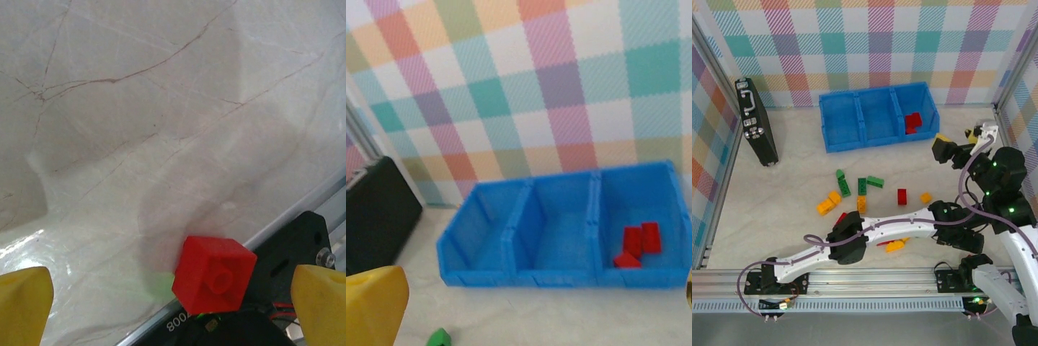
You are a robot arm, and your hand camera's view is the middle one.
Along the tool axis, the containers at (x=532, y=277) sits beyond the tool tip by 30 centimeters.
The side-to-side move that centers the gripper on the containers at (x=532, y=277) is 2 centimeters to the left.
